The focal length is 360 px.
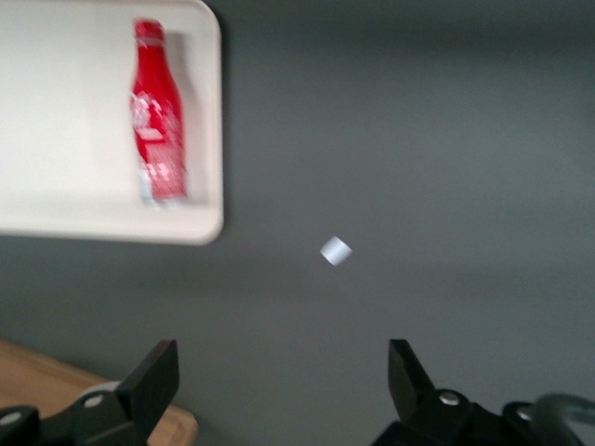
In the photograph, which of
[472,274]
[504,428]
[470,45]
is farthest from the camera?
[472,274]

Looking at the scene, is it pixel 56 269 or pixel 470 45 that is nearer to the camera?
pixel 470 45

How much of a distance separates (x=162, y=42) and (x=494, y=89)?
0.355m

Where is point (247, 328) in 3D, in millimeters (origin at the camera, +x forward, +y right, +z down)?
(469, -71, 138)

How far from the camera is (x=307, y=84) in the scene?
394 mm

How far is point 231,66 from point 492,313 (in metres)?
0.434

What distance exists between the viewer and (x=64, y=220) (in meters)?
0.442

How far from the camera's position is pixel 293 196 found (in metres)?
0.424

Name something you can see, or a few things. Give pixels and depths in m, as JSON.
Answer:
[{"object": "small white scrap", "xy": [334, 250], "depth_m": 0.438}]

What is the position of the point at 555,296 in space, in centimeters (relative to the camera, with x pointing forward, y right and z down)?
(44.5, 31.8, 9.2)

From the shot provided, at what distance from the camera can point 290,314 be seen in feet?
1.514

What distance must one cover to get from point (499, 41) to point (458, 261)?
24.9 cm

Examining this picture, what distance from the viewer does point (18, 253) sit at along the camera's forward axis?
1.497ft

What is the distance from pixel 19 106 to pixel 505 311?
2.090 feet

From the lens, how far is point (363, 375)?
0.480m

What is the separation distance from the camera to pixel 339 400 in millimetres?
492

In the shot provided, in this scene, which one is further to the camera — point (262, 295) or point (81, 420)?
point (262, 295)

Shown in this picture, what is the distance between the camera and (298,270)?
0.446 metres
